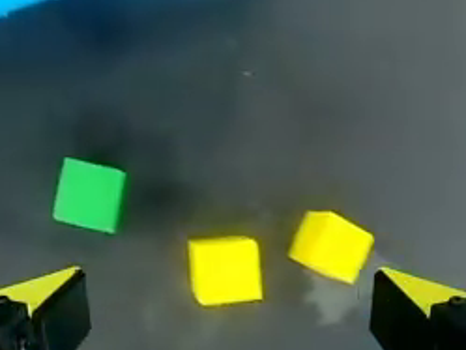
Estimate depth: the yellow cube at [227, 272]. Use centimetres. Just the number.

17.9

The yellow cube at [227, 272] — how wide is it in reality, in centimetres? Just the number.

3.4

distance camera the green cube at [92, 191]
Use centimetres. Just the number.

17.4

